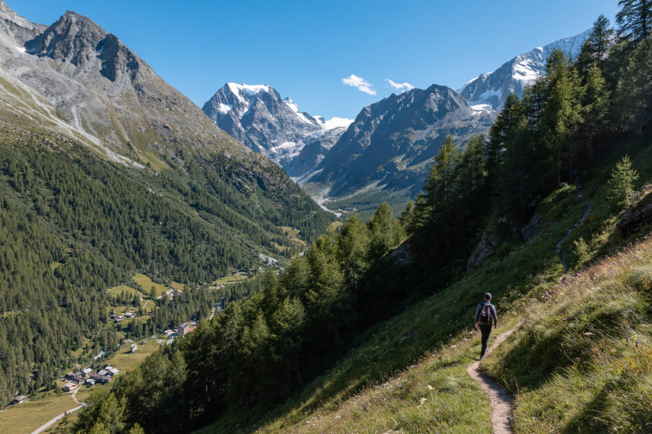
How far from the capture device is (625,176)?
2054 centimetres

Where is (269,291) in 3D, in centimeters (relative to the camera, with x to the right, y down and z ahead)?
(-857, 1123, 4332)

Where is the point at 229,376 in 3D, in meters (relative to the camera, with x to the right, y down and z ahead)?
(-15.09, 24.86, 45.22)

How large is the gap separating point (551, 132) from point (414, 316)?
82.5 ft

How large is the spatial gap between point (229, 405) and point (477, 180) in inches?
2120

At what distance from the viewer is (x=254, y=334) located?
3678 cm

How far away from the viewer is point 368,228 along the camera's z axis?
180 ft

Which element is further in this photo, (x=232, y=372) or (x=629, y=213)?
(x=232, y=372)

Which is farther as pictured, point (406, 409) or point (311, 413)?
point (311, 413)

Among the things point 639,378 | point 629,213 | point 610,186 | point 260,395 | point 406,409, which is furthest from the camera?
point 260,395

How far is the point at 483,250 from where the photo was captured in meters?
34.9

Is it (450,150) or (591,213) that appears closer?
(591,213)

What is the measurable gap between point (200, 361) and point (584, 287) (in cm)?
6156

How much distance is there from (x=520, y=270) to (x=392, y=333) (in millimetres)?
12204

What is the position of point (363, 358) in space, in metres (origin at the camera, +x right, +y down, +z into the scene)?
(3.16, 12.09, 24.86)

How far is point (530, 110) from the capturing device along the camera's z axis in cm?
3891

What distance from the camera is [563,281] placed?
53.0ft

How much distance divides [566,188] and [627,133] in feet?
58.5

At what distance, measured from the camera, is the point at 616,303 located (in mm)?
7610

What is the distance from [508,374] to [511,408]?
7.12 feet

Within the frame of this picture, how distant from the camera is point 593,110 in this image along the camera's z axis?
119 feet

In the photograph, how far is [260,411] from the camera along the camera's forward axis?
3607cm

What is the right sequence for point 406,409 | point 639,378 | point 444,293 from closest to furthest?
1. point 639,378
2. point 406,409
3. point 444,293
